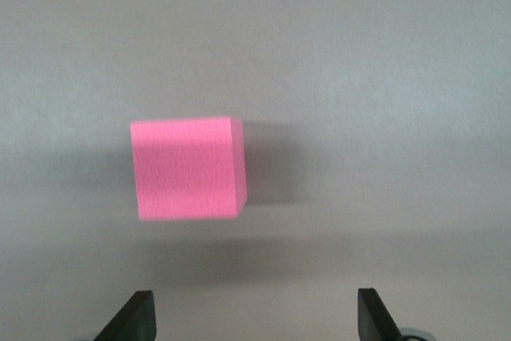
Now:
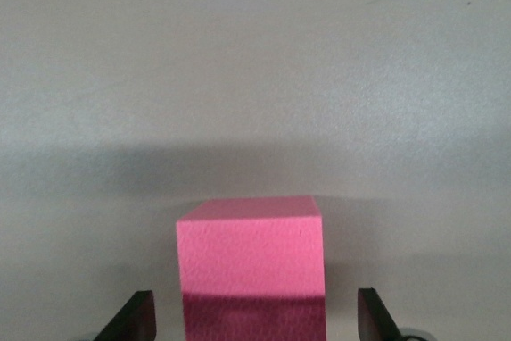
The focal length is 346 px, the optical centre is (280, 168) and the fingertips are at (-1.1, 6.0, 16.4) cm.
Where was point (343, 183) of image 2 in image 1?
[266, 109]
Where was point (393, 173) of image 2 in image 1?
[307, 102]
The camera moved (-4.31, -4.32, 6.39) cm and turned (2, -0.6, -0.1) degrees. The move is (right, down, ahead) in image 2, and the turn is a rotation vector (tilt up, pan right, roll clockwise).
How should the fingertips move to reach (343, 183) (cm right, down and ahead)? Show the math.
Same point in image 1: (266, 109)
Lens distortion: small
With the camera's turn undone = (266, 109) rotated by (-2, 0.6, 0.1) degrees = (270, 121)
Parallax in x = 270 − 343 = -73 px
Pixels from centre = 270 − 280 = -10 px
Depth = (focal length × move right − pixels from centre × move ahead) ÷ parallax = (346 × (-4.31) − (-10) × 6.39) ÷ (-73) = (-1491.26 − (-63.9)) ÷ (-73) = -1427.36 ÷ (-73) = 19.6 cm
Right of the camera = (x − centre x) × depth ÷ focal length = (343 − 280) × 19.6 ÷ 346 = 3.6 cm
Down from the camera = (y − centre y) × depth ÷ focal length = (183 − 168) × 19.6 ÷ 346 = 0.8 cm
Offset = (right, down, depth) − fingertips = (3.6, 0.8, 19.6) − (-1.1, 6.0, 16.4) = (4.7, -5.2, 3.2) cm
If I closed now, would that point be between the fingertips? no
